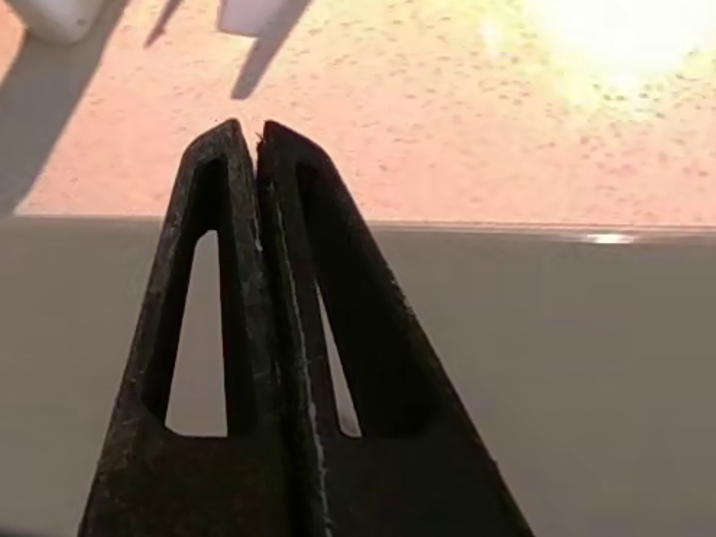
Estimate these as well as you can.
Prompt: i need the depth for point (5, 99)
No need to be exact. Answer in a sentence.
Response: It's about 60 cm away.

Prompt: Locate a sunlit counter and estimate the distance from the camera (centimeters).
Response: (692, 93), 49 cm

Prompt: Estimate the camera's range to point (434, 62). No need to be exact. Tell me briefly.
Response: Roughly 53 cm from the viewpoint.

